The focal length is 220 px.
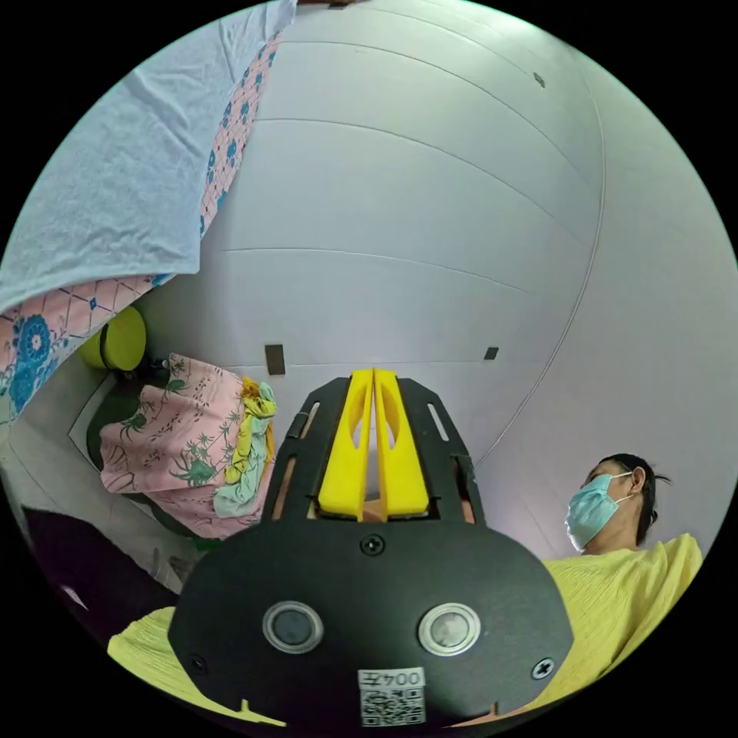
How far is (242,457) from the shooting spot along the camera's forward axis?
1224 mm

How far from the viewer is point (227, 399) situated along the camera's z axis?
4.202 feet

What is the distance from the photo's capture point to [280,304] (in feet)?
4.10

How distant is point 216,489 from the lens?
3.398 ft

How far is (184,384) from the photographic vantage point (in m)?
1.21

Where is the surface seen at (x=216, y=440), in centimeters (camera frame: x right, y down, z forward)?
(-98.1, 41.0, 111.0)

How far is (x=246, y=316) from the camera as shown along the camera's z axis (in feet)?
4.04

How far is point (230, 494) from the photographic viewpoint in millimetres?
1085

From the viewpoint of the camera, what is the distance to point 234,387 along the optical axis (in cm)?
138.1

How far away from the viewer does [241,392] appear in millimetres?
1412
